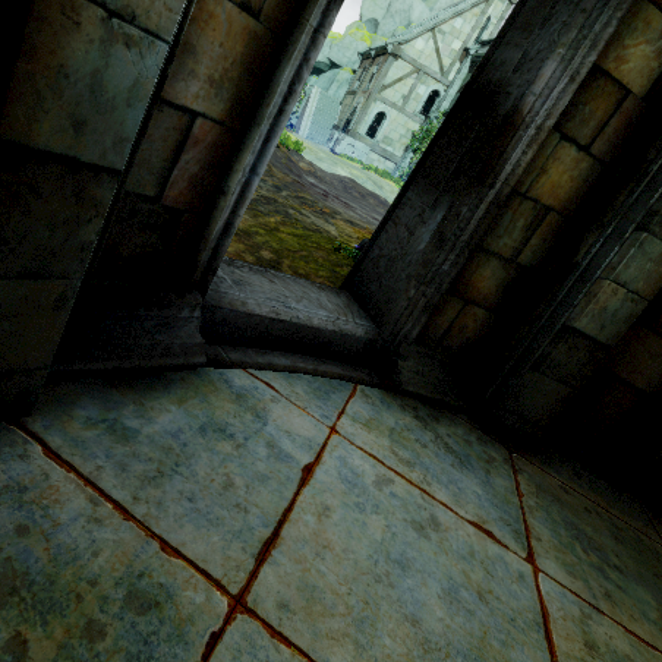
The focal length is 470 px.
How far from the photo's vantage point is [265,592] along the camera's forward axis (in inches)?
60.6

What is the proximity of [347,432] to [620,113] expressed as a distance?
2.58 meters

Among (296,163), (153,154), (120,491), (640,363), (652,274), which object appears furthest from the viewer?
(296,163)

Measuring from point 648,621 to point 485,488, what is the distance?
0.87 m

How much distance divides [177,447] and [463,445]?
6.39ft

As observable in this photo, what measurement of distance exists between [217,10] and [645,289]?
2.98m

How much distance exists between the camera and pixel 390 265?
3.44m

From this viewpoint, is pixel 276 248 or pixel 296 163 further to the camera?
pixel 296 163

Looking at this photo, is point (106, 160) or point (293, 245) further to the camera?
point (293, 245)

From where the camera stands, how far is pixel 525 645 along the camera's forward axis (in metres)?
1.95

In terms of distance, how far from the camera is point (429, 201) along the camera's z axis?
3246 millimetres

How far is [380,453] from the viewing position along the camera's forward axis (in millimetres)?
2553

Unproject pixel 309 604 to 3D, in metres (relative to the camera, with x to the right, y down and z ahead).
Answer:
(-0.08, 0.86, 1.59)

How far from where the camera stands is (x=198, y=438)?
1.93 meters

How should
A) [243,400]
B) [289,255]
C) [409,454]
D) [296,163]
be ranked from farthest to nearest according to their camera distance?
[296,163]
[289,255]
[409,454]
[243,400]

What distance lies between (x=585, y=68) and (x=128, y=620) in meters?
3.30

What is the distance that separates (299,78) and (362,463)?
1.83m

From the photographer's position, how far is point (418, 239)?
3.26 meters

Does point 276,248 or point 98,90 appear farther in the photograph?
point 276,248

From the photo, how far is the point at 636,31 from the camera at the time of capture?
268cm

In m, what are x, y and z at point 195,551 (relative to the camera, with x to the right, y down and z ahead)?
(-0.43, 0.68, 1.52)

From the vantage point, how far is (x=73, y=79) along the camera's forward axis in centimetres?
102

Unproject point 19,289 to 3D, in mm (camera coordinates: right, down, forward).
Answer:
(-880, -119, 1255)
